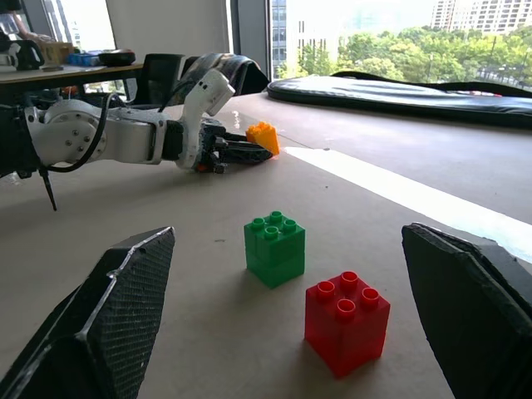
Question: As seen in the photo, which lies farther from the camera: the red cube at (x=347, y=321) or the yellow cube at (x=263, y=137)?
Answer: yellow cube

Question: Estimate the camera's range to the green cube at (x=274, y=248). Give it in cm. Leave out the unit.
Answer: 22.0

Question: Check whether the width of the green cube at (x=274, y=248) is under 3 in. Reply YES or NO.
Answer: YES

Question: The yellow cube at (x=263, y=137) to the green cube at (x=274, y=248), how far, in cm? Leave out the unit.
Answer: 24.0

